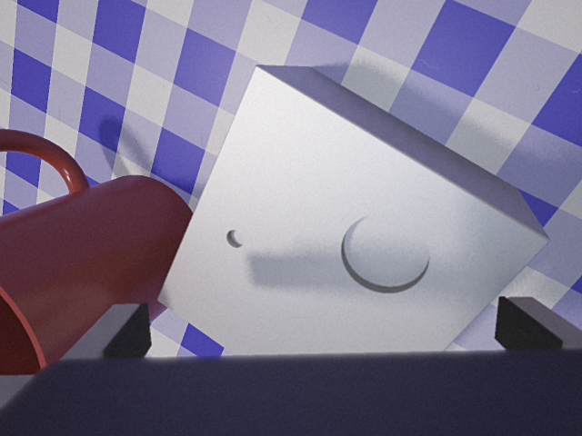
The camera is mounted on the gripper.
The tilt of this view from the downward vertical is 28°.
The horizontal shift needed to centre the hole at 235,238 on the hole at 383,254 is 5.1 cm.
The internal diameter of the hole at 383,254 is 2.7 cm.
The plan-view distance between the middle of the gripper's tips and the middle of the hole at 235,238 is 4.0 cm.
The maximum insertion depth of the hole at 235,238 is 0.3 cm.
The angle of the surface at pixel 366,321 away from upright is 90°.
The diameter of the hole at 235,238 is 0.7 cm.
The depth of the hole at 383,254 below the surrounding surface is 0.5 cm.
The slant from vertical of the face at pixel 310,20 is 90°.
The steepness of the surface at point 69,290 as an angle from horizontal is 90°.
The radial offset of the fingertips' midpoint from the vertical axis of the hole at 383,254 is 1.7 cm.
